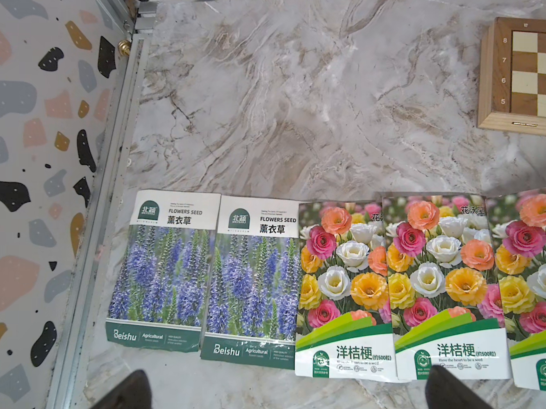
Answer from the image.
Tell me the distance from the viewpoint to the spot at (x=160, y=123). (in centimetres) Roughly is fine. 39 cm.
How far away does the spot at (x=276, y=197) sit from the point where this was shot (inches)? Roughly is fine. 13 in.
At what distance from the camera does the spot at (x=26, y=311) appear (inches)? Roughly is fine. 13 in.
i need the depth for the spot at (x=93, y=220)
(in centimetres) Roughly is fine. 40 cm.
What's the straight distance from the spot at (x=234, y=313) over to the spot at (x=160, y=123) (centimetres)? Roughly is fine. 26 cm.
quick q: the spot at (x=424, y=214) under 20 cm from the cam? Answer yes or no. No.
